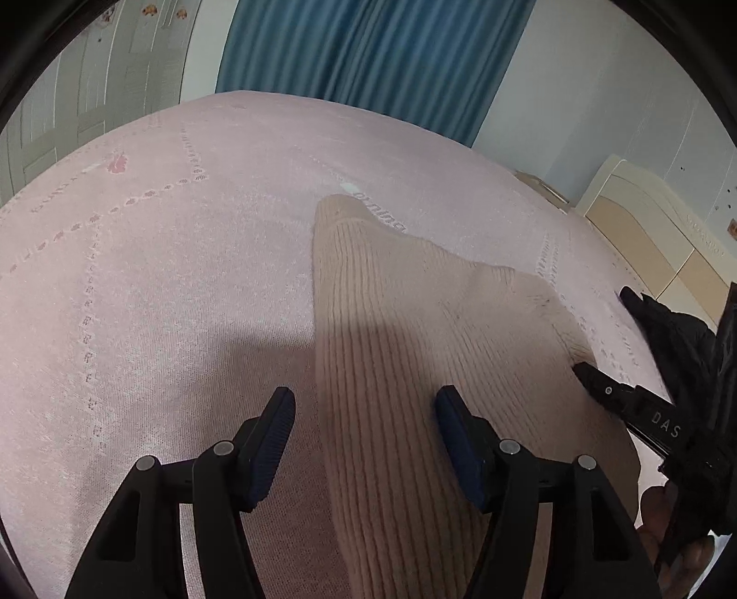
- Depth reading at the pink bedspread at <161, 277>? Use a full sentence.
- The pink bedspread at <161, 277> sits 17.2 cm from the camera.
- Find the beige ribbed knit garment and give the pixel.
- <414, 350>
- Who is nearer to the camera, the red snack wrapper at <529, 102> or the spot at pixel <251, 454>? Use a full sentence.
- I can't tell, because I don't see any red snack wrapper.
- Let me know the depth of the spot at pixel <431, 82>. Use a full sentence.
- In camera coordinates, the spot at pixel <431, 82> has a depth of 136.5 cm.
